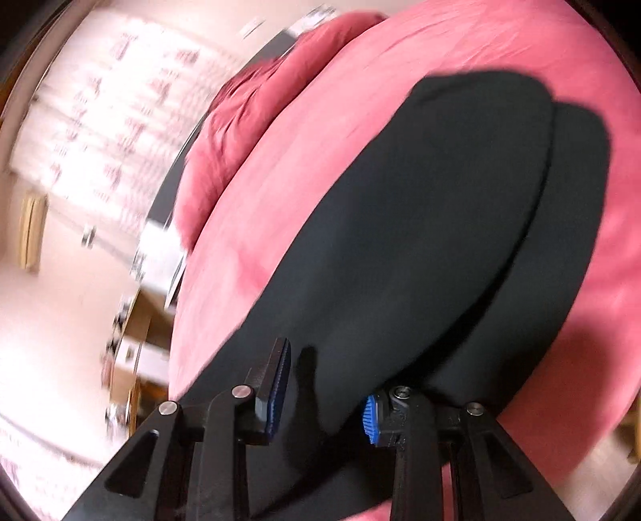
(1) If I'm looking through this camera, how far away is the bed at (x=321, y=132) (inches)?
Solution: Approximately 12.7 in
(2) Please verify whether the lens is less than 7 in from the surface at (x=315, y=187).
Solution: No
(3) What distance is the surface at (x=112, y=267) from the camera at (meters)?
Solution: Approximately 1.660 m
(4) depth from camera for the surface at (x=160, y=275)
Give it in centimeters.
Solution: Approximately 178.7 cm
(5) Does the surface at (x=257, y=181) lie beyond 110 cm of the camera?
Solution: No
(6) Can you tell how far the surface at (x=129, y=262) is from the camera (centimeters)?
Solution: Approximately 171.4 cm
